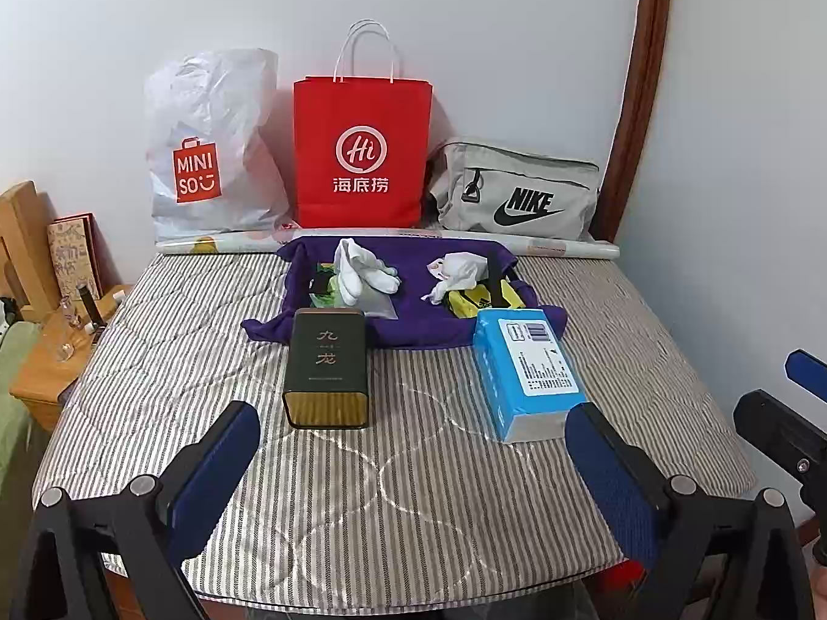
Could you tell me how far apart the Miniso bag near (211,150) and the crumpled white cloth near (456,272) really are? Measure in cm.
around 42.2 cm
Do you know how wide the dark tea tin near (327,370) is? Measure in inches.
around 3.1 in
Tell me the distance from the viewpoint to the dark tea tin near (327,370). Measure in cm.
around 34.4 cm
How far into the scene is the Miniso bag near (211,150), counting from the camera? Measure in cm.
around 49.1 cm
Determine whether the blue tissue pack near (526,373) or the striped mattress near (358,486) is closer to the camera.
the striped mattress
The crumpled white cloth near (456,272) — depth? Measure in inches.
around 20.6 in
